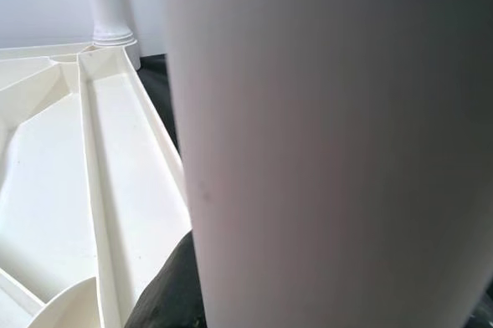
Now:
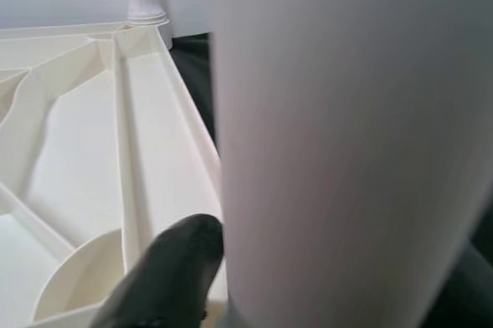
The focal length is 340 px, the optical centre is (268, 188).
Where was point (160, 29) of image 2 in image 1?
[127, 50]
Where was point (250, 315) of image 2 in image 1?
out of view
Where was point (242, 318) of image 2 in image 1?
out of view
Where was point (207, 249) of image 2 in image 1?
on the gripper
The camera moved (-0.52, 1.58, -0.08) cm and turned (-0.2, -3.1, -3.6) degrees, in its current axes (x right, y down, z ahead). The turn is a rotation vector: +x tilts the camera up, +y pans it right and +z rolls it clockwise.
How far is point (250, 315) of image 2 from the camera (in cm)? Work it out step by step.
Match in image 1: out of view, so can't triangulate
Depth ~ 6.2 cm
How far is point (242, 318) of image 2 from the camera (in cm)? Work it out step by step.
Match in image 1: out of view, so can't triangulate
Depth ~ 6.4 cm
